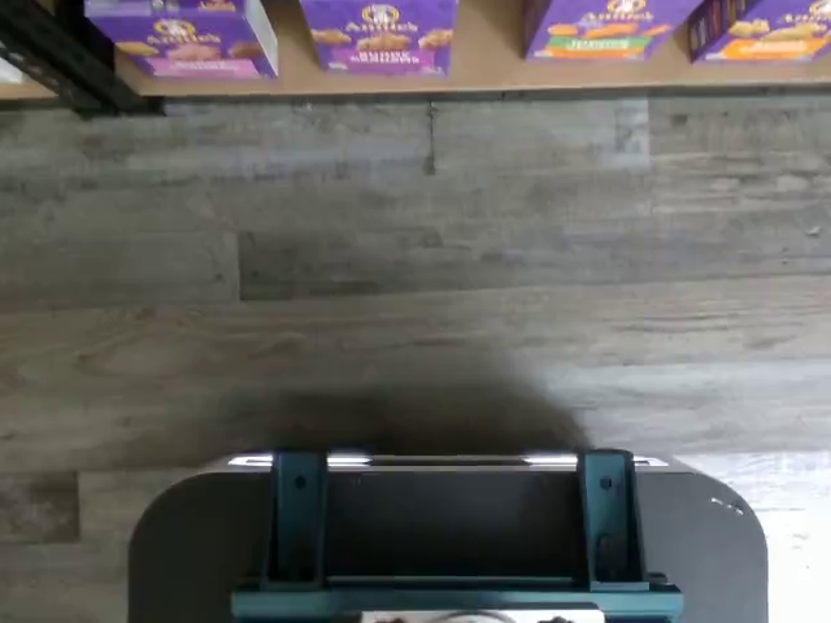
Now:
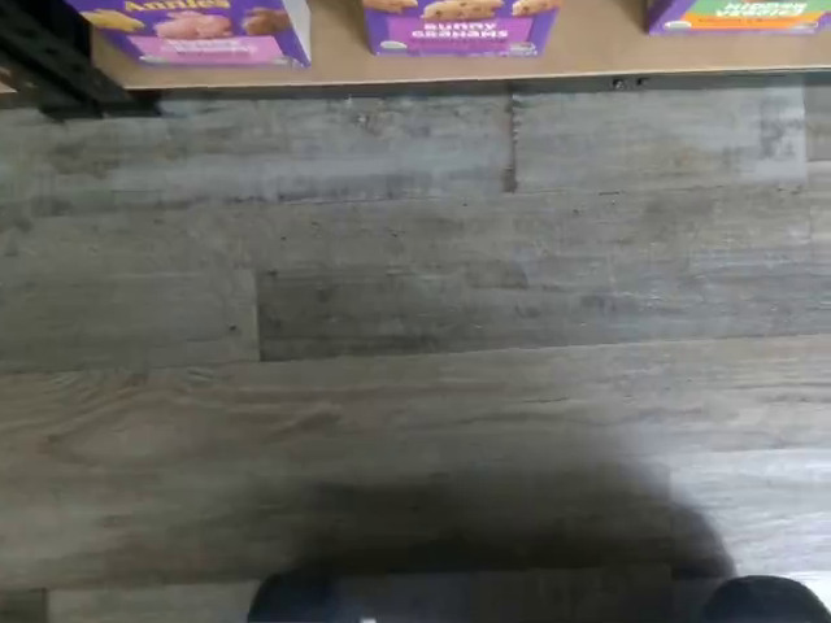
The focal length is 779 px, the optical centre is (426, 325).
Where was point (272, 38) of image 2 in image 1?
[249, 60]
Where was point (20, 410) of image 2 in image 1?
[57, 338]
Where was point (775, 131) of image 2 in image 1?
[626, 132]
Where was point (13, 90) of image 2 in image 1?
[56, 95]
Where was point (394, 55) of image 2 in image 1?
[339, 73]
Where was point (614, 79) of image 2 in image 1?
[503, 93]
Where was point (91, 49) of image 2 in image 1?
[115, 66]
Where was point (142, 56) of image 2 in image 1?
[154, 72]
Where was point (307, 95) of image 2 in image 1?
[276, 101]
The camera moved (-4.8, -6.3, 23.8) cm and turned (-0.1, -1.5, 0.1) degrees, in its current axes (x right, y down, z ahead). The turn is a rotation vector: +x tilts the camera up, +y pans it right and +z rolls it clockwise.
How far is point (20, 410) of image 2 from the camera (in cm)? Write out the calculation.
Same point in image 1: (57, 338)
Lens distortion: small
Without the rotation = (57, 338) rotated by (0.1, 1.5, -0.1) degrees = (82, 337)
Disparity in y = 337 − 410 = -73 px
Pixels from centre = 337 − 325 = 12 px
Depth = (focal length × move down − pixels from centre × move ahead) / disparity = (779 × (-6.3) − 12 × 23.8) / (-73) = (-4907.7 − 285.6) / (-73) = -5193.3 / (-73) = 71.1 cm
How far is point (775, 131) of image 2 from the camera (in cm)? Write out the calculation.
Same point in image 1: (626, 132)
Lens distortion: small
Without the rotation = (626, 132) rotated by (0.1, 1.5, -0.1) degrees = (648, 129)
Disparity in x = 648 − 775 = -127 px
Pixels from centre = 648 − 426 = 222 px
Depth = (focal length × move right − pixels from centre × move ahead) / disparity = (779 × (-4.8) − 222 × 23.8) / (-127) = (-3739.2 − 5283.6) / (-127) = -9022.8 / (-127) = 71.0 cm
